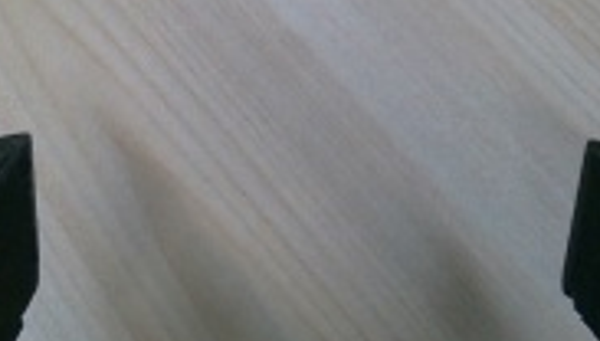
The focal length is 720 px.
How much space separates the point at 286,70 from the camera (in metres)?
0.137

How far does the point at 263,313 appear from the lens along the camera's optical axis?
126mm

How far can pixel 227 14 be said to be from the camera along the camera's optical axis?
0.456 ft

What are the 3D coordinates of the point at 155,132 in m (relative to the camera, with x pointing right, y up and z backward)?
(-0.027, 0.007, -0.133)

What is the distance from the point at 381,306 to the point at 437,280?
0.035 feet

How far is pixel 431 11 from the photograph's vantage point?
0.140 m

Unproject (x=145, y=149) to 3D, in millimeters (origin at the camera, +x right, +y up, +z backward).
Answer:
(-29, 4, -132)

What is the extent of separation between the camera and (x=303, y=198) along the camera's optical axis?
13.1 cm

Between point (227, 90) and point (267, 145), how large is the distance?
0.013 m

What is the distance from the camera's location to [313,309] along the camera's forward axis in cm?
12.6

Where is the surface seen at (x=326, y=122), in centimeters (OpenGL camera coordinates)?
(0.5, 0.9, -13.5)

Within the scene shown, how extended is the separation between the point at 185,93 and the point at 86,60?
2.1 cm

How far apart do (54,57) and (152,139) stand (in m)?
0.026

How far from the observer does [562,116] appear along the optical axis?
13.6cm

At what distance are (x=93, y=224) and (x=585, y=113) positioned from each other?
0.092m

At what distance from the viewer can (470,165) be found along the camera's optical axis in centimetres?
13.3

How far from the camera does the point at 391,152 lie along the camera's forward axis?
0.134m
